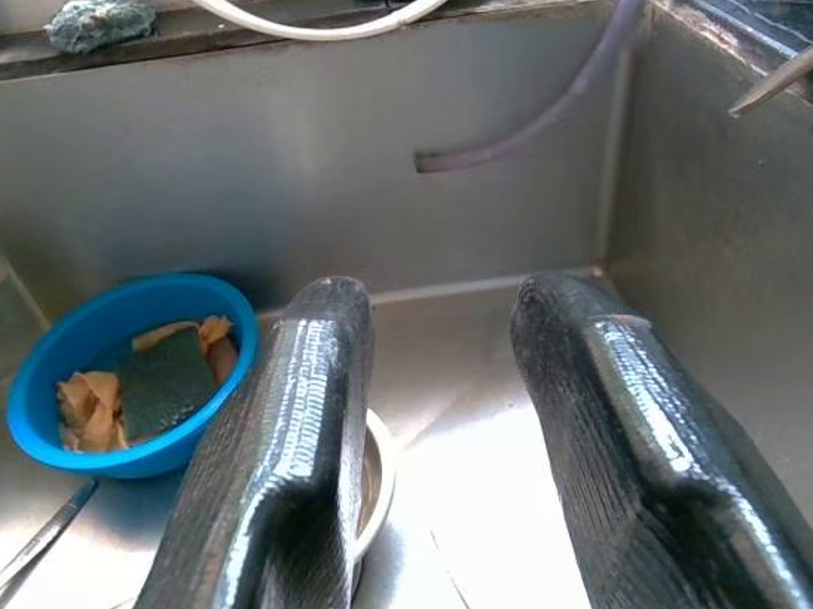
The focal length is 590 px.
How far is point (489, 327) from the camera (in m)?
0.439
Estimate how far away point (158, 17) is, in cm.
37.5
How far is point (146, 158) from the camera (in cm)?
39.1
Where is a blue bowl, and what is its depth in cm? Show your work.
Position in the image: (91, 337)
Opposite edges: (67, 470), (196, 275)
Size in pixels = √((196 - 67)² + (470 - 275)²) = 234 px
True size ≈ 15.5 cm
Distance from the camera = focal length · true size / size in pixels = 590 · 15.5 / 234 = 39.1 cm
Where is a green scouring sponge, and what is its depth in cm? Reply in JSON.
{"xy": [167, 380], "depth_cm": 40.4}
